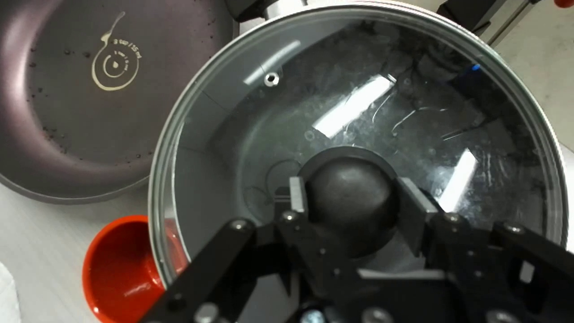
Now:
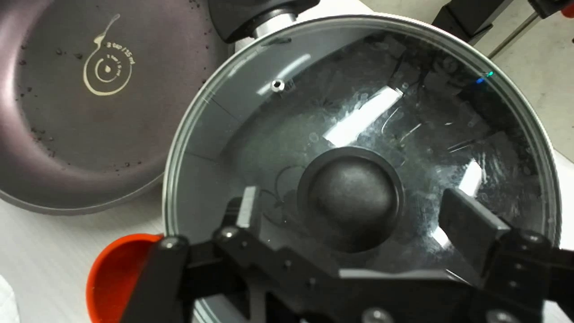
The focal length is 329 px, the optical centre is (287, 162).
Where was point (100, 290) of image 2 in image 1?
[96, 272]
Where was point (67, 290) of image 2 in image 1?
[66, 277]
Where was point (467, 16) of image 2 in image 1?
[464, 14]
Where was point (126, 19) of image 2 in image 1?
[127, 15]
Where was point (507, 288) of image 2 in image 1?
on the gripper
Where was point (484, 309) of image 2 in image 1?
on the gripper
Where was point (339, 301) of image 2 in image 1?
on the gripper
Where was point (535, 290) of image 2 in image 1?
on the gripper
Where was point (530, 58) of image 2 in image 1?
[533, 60]
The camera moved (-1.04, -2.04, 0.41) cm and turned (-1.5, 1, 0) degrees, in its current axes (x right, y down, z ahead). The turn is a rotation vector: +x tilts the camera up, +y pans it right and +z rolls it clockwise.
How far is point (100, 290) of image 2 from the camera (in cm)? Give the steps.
In image 1: (96, 272)
Lens distortion: small
With the camera's turn undone = (96, 272) rotated by (1.5, -1, 0) degrees = (90, 264)
Parallax in y = 264 - 290 = -26 px
Pixels from centre = 264 - 162 = 102 px
Depth = (focal length · move down - pixels from centre · move ahead) / parallax = (329 · (-2.04) - 102 · 0.41) / (-26) = (-671.16 - 41.82) / (-26) = -712.98 / (-26) = 27.4 cm
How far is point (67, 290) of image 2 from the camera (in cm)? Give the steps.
In image 1: (66, 277)
Lens distortion: small
With the camera's turn undone = (66, 277) rotated by (1.5, -1, 0) degrees = (60, 269)
Parallax in y = 269 - 290 = -21 px
Pixels from centre = 269 - 162 = 107 px
Depth = (focal length · move down - pixels from centre · move ahead) / parallax = (329 · (-2.04) - 107 · 0.41) / (-21) = (-671.16 - 43.87) / (-21) = -715.03 / (-21) = 34.0 cm
